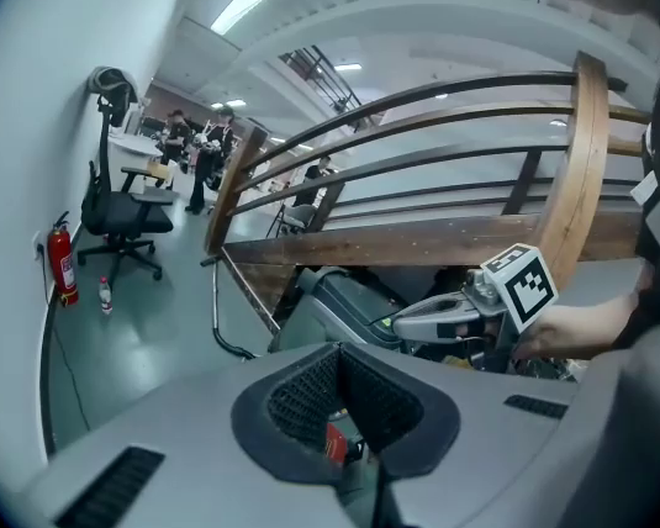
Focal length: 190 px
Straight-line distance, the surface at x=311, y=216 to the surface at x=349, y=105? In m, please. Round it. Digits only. 3.94
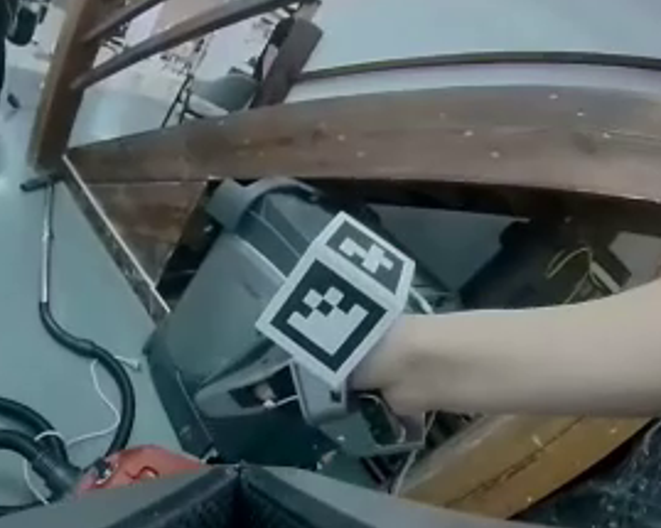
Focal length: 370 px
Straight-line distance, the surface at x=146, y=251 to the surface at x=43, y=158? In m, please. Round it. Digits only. 0.89
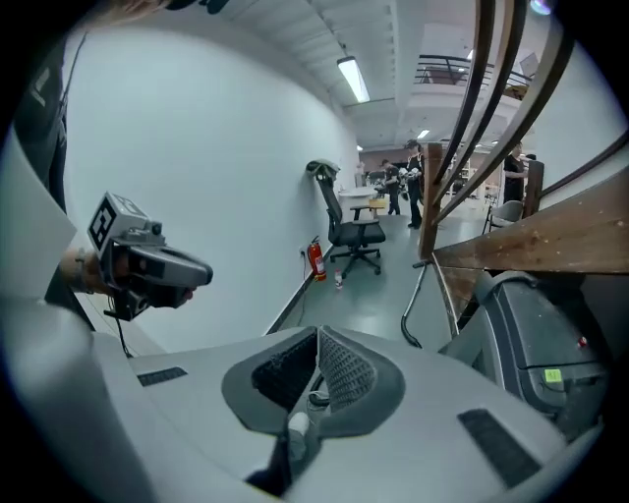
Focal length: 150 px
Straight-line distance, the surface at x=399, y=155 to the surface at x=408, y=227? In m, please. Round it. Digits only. 4.51
